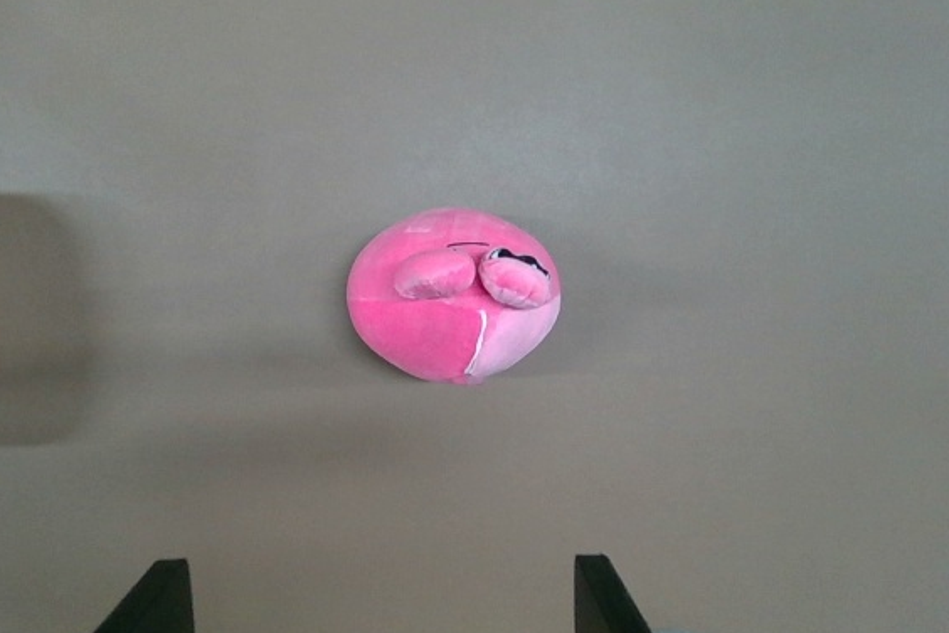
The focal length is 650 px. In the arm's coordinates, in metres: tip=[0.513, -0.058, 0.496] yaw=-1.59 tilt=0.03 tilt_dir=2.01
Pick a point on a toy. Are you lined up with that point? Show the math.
Toy: pixel (453, 297)
Spot straight below the gripper: (420, 346)
Error right in the picture ~ 0.027 m
Error up in the picture ~ 0.043 m
Picture right, in the arm's axes = (cos(yaw), sin(yaw)) = (cos(-1.59), sin(-1.59)) = (-0.019, -1.000)
Picture up, in the arm's axes = (-sin(yaw), cos(yaw)) = (1.000, -0.019)
Move = error right * picture right + error up * picture up = 0.027 * (-0.019, -1.000) + 0.043 * (1.000, -0.019) = (0.042, -0.028) m
Target = tip + move = (0.513, -0.058) + (0.042, -0.028) = (0.555, -0.086) m
Distance to move = sqrt(0.042**2 + (-0.028)**2) = 0.050 m
Lined up (within 0.02 m)? 0.050 >= 0.02, so no
